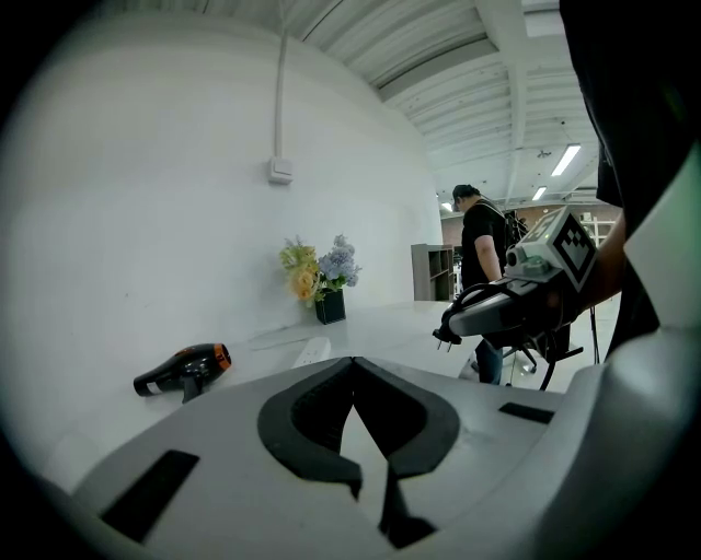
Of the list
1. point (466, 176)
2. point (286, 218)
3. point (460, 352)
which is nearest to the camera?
point (460, 352)

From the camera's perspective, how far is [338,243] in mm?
541

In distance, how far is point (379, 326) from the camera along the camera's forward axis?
0.543 meters

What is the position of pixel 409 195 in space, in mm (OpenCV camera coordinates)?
(503, -728, 1293)

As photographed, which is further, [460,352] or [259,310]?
[259,310]

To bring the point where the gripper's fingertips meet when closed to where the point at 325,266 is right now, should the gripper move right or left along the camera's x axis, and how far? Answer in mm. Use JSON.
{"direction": "left", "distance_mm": 82}

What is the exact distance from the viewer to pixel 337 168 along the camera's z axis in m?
0.753

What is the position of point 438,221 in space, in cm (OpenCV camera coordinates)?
(109.8, -72.6, 186.3)

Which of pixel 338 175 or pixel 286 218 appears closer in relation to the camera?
pixel 286 218

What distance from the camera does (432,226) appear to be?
5.516ft

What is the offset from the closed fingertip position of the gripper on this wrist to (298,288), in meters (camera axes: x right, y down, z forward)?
(-0.150, -0.029, 0.329)

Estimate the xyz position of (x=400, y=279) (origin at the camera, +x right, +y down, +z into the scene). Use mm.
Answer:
(361, 1, 1172)

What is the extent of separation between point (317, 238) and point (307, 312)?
12.28 inches

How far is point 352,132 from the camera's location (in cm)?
81.8

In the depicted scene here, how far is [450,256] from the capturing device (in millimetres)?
1713

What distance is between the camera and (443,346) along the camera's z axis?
0.369 metres

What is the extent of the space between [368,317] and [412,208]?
1.139 meters

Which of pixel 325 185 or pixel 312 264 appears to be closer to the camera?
pixel 312 264

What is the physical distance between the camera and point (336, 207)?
2.484 ft

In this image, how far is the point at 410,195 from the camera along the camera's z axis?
51.58 inches

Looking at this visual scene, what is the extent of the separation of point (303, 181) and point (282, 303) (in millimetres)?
515

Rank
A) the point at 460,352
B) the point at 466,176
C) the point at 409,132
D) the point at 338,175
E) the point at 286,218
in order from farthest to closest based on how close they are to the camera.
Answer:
the point at 466,176 → the point at 409,132 → the point at 338,175 → the point at 286,218 → the point at 460,352

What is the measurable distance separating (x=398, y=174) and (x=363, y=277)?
0.938m

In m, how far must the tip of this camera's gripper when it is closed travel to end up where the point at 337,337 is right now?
0.407

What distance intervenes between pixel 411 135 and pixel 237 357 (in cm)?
237.4

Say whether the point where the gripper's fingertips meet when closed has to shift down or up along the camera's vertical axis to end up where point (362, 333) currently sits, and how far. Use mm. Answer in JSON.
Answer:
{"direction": "down", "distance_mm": 118}

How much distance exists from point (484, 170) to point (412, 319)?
3.676 m
